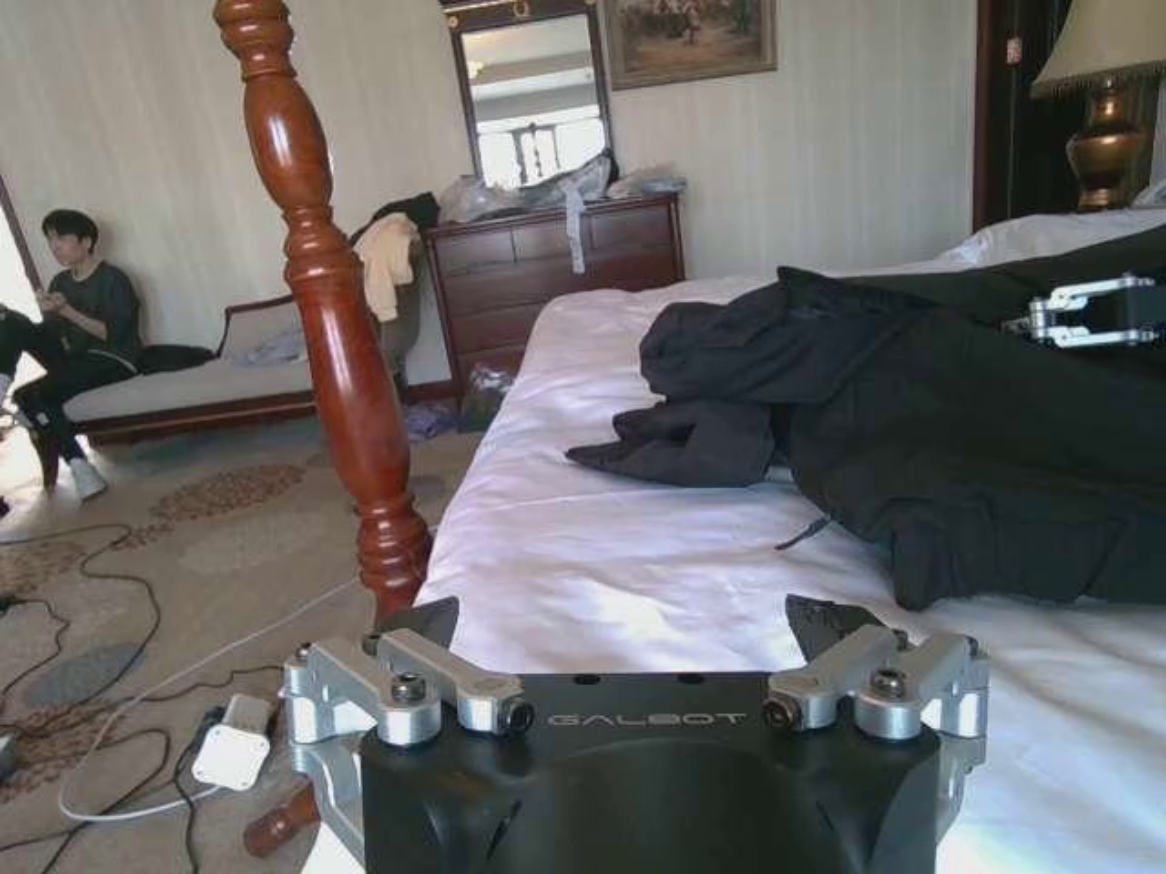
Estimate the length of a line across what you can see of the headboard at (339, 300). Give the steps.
Actual size ≈ 7.1 cm
Edge pixels: (301, 311), (362, 295)
Size in the image = √((362 - 301)² + (311 - 295)²) = 63 px
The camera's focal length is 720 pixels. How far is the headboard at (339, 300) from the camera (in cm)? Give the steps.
Depth = focal length × actual size / size in the image = 720 × 7.1 / 63 = 81.1 cm
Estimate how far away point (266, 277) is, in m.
3.82
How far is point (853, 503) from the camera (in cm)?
39.9
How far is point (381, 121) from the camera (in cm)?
357.3
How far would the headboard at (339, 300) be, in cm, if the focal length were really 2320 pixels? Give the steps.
Depth = focal length × actual size / size in the image = 2320 × 7.1 / 63 = 261.5 cm
